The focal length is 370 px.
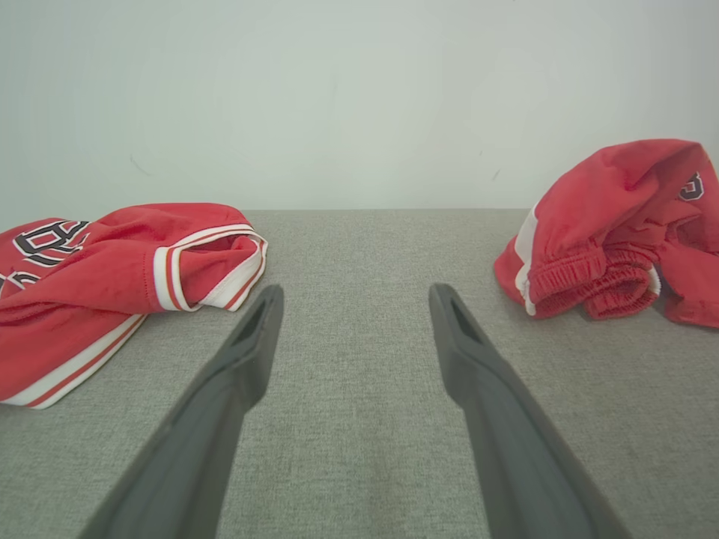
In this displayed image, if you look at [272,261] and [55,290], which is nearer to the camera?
[55,290]

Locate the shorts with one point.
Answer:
(628, 233)

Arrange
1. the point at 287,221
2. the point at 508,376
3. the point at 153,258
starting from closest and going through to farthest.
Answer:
the point at 508,376, the point at 153,258, the point at 287,221

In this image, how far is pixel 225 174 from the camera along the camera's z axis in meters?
0.601

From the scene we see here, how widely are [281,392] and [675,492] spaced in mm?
211

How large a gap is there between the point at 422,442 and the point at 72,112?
68.2 cm

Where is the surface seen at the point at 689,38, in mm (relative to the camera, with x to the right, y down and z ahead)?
(495, -348, 534)

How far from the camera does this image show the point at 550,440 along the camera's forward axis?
0.200 feet

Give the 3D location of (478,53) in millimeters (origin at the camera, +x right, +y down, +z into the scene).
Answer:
(173, -316, 537)

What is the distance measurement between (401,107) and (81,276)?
49.4 centimetres

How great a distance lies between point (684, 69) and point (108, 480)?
848 mm

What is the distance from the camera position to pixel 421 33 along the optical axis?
52.2 cm

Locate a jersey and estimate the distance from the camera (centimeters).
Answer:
(58, 293), 20.8 centimeters

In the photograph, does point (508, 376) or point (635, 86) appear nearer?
point (508, 376)

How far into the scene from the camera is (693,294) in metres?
0.253

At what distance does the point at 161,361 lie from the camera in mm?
231

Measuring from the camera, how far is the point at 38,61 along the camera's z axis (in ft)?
1.657

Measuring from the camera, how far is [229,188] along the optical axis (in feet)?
2.006

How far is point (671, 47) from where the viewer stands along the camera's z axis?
1.768ft
